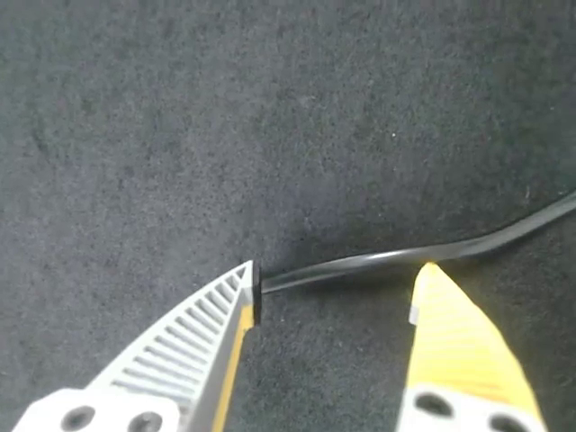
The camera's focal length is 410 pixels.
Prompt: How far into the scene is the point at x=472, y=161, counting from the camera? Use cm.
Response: 13.0 centimetres.

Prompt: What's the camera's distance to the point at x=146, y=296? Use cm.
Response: 14.4 centimetres.

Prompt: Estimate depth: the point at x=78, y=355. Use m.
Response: 0.148 metres.

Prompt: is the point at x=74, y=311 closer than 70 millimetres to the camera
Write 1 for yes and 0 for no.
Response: 0

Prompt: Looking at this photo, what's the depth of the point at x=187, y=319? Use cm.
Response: 9.8 centimetres.

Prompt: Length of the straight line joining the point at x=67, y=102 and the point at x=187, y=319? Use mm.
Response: 88 millimetres.

